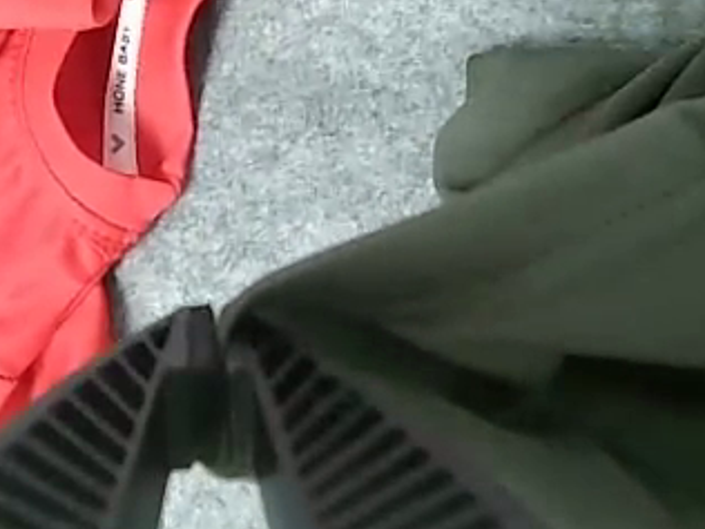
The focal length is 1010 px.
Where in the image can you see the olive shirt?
(681, 271)

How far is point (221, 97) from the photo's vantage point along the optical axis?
0.278 m

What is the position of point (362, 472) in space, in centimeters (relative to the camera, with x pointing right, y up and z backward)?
(0.1, -2.0, -10.2)

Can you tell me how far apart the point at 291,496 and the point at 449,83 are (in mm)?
178

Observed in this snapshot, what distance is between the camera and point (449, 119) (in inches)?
10.23

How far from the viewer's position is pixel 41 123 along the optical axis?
26.1 cm

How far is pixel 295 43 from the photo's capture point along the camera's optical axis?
27.1cm

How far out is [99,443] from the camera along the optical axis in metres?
0.106

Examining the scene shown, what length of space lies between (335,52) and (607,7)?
0.070 metres

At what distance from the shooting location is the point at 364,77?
267 millimetres

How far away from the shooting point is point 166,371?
11.7 cm

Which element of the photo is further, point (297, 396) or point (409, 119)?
point (409, 119)

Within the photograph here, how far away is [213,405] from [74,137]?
160 mm

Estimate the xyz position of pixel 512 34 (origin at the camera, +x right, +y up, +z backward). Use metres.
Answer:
(0.041, 0.059, -0.256)

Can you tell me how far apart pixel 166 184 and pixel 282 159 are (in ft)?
0.107

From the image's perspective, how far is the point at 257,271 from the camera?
0.278 metres

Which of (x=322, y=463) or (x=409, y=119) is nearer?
(x=322, y=463)
